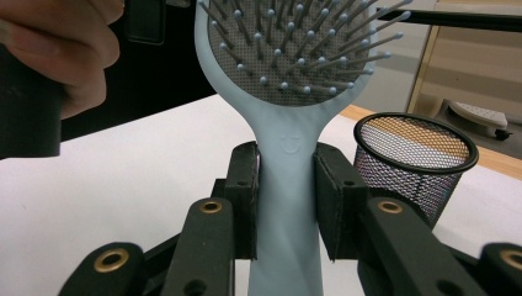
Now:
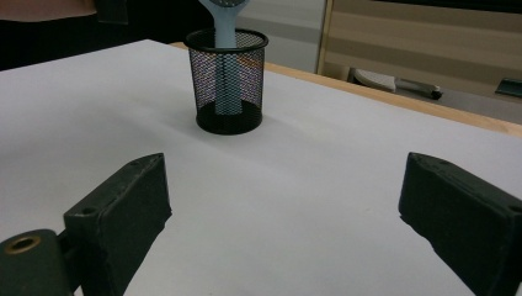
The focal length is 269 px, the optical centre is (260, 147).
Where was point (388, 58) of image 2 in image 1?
[508, 95]
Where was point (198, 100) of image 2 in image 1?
hidden
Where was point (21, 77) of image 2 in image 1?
[143, 128]
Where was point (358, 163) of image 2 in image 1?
out of view
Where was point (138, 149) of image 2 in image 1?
hidden
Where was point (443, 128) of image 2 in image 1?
out of view
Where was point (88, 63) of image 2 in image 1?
[200, 112]
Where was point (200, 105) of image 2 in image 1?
hidden
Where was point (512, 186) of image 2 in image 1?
out of view
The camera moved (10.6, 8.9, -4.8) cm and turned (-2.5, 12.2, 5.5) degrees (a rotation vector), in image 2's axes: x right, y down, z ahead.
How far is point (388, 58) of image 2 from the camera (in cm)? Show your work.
Same point in image 1: (508, 95)
Lens distortion: small
Without the rotation = (508, 95) rotated by (2.5, -12.2, -5.5) degrees = (415, 73)
Parallax in x = 415 - 388 = 27 px
Pixels from centre = 415 - 260 = 155 px
Depth = (focal length × move right - pixels from centre × move ahead) / parallax = (269 × 10.6 - 155 × (-4.8)) / 27 = (2851.4 - (-744)) / 27 = 3595.4 / 27 = 133.2 cm
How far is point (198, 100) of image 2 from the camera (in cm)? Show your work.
Same point in image 1: hidden, so can't triangulate
Estimated depth ≈ 30.3 cm
